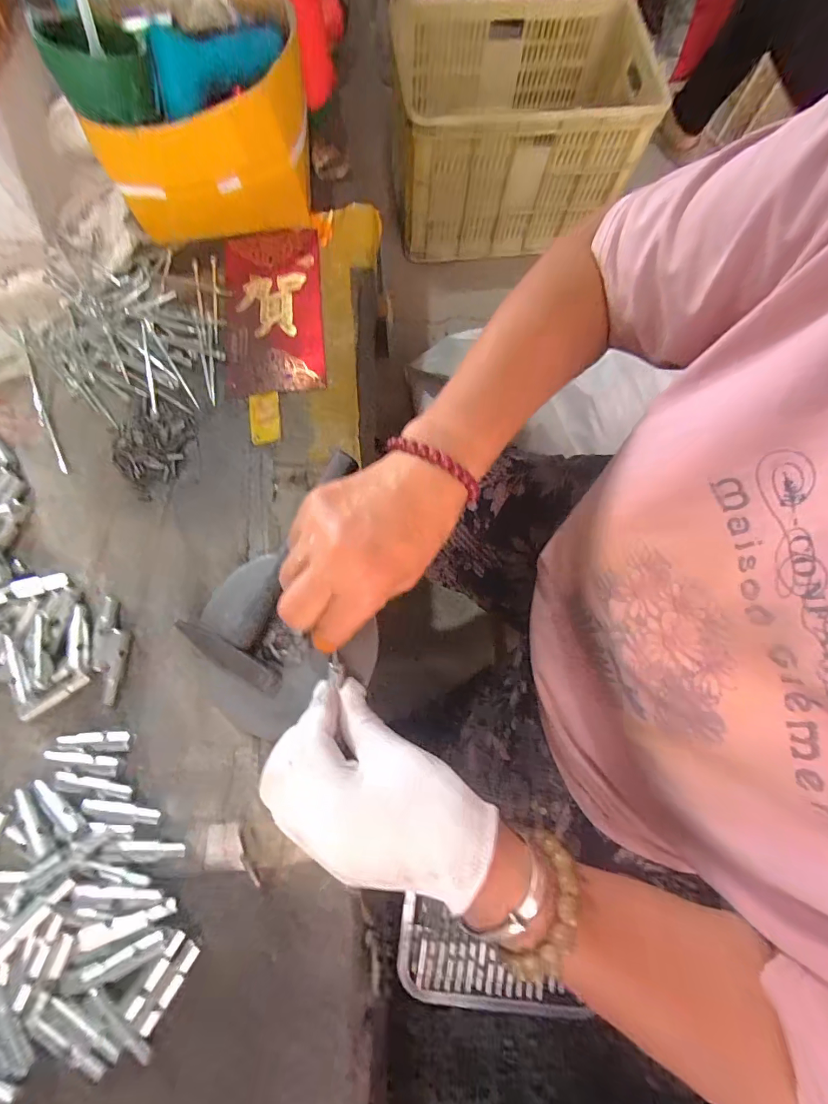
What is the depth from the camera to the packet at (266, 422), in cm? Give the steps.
Edges: (262, 394), (267, 445)
True size parallel to the image plane ~ 4.3 cm
Size in pixels = sqrt((267 - 262)**2 + (445 - 394)**2) = 51 px
Focal length ~ 420 px
Depth = focal length * true size / size in pixels = 420 * 4.3 / 51 = 35.4 cm
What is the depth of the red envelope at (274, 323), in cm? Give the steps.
Edges: (268, 233), (277, 392)
True size parallel to the image plane ~ 14.2 cm
Size in pixels = sqrt((277 - 268)**2 + (392 - 233)**2) = 159 px
Depth = focal length * true size / size in pixels = 420 * 14.2 / 159 = 37.5 cm
